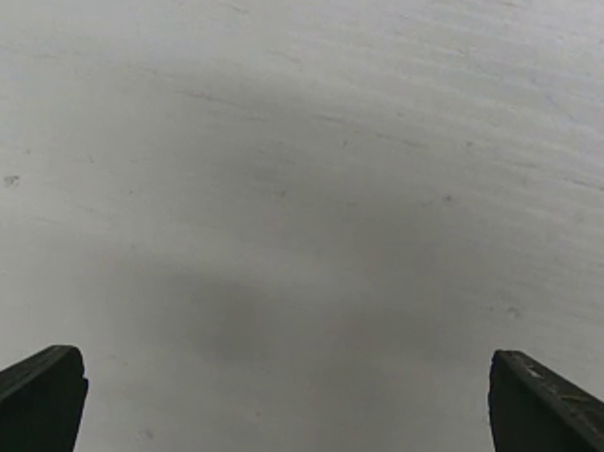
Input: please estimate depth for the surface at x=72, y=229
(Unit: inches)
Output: 9.9 inches
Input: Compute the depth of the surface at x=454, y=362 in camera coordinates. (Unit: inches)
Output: 9.4 inches
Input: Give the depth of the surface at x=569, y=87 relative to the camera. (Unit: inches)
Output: 8.1 inches
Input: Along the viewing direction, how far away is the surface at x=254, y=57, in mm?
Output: 220 millimeters
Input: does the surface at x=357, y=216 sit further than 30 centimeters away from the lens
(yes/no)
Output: no
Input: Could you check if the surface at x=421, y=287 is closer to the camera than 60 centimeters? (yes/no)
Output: yes
